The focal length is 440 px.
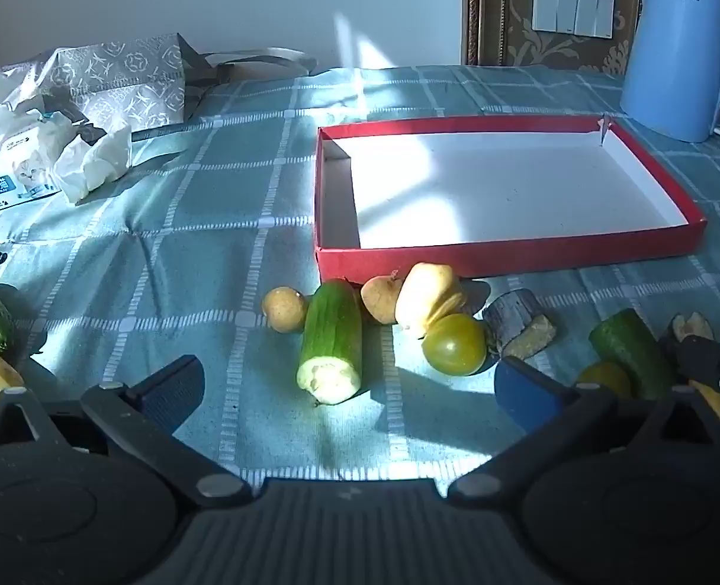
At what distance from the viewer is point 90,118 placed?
0.459 metres

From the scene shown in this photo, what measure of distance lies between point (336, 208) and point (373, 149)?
96 millimetres

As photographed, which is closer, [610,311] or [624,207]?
[610,311]

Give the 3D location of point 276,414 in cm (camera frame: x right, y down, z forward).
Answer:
(-4.4, 6.6, 22.7)

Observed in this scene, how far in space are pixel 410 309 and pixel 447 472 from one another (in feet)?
0.298

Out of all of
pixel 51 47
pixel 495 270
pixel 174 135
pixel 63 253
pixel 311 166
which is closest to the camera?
pixel 495 270

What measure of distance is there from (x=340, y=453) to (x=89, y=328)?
19.8 centimetres

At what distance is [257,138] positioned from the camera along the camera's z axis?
457mm

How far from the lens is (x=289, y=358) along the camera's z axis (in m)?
0.254

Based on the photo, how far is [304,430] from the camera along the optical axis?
221 millimetres

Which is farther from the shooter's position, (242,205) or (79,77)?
(79,77)

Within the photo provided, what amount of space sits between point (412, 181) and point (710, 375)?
0.956 feet

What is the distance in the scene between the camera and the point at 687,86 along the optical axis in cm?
40.9

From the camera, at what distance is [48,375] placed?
0.798 feet

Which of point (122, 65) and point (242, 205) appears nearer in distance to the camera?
point (242, 205)

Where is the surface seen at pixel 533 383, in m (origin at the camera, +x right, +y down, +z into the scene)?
(0.047, 0.026, 0.113)

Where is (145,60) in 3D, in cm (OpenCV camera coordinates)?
(-26.3, -27.8, 43.9)

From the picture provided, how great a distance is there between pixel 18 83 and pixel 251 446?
53.5cm

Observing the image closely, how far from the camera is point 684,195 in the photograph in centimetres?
29.8

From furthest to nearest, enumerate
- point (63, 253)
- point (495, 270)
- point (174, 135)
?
1. point (174, 135)
2. point (63, 253)
3. point (495, 270)

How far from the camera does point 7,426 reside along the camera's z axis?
0.069m

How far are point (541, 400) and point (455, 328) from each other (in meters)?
0.125

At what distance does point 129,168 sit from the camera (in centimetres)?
43.6
